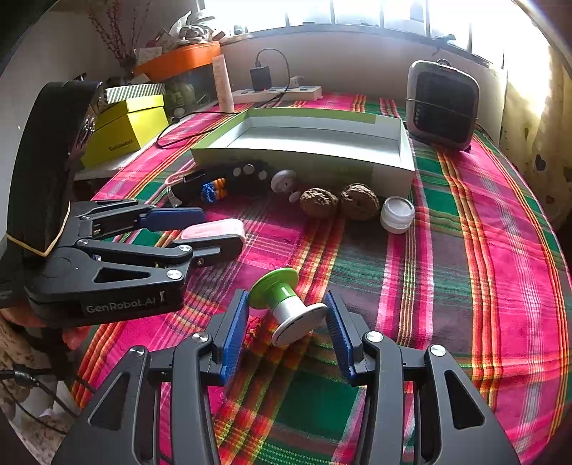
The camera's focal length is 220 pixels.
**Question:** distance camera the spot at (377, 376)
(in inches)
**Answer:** 2.2 in

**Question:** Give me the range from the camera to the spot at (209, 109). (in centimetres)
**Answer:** 51.4 cm

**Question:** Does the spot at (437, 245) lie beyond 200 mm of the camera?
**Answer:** no

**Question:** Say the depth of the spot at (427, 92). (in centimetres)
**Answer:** 21.4 cm

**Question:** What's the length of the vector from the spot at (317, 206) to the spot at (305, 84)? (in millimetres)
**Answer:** 532 mm

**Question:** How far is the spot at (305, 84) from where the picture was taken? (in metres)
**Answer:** 0.503 m

